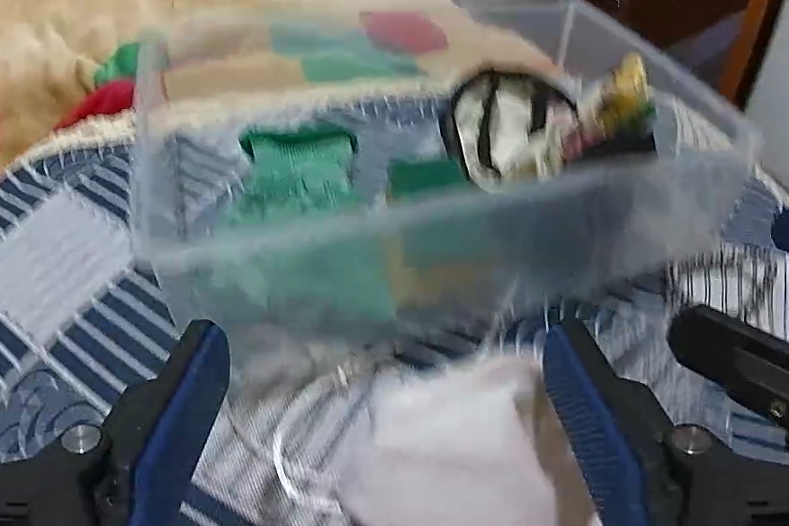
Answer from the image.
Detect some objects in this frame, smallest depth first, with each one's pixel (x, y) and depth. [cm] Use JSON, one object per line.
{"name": "yellow object", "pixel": [625, 95], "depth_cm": 20.2}
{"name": "green cloth", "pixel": [307, 172], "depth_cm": 23.8}

